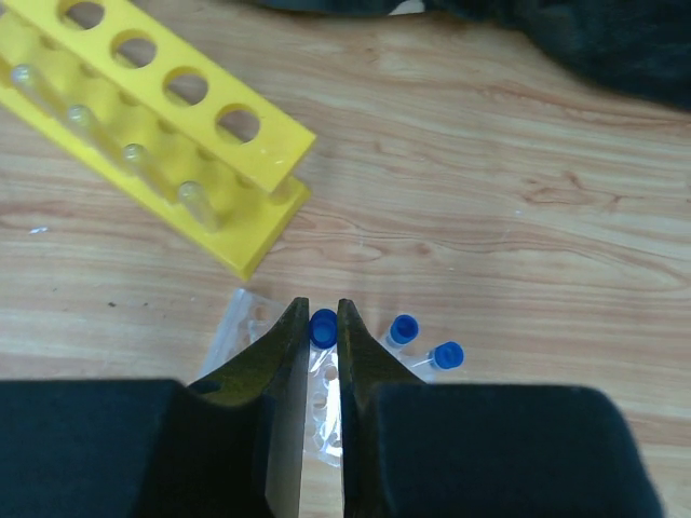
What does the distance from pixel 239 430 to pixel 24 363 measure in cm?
28.4

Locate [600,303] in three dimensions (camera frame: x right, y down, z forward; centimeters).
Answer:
(19.9, 3.7, 32.0)

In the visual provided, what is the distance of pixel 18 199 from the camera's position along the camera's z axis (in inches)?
10.72

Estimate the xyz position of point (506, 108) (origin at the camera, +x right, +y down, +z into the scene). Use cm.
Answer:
(13.3, -11.9, 33.6)

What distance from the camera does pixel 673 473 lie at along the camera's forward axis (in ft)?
1.002

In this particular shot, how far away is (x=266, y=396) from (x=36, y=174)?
0.292m

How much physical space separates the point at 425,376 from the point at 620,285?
17.4 cm

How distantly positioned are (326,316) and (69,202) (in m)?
0.225

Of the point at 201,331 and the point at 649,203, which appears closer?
the point at 201,331

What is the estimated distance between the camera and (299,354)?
108 mm

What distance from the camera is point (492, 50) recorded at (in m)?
0.343

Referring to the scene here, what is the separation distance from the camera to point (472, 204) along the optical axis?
0.318 meters

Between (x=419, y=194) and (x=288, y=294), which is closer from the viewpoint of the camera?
(x=288, y=294)

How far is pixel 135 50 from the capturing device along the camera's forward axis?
0.300 m

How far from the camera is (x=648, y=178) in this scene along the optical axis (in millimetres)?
345

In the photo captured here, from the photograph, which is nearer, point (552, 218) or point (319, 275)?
point (319, 275)

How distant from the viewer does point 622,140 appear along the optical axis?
347 millimetres
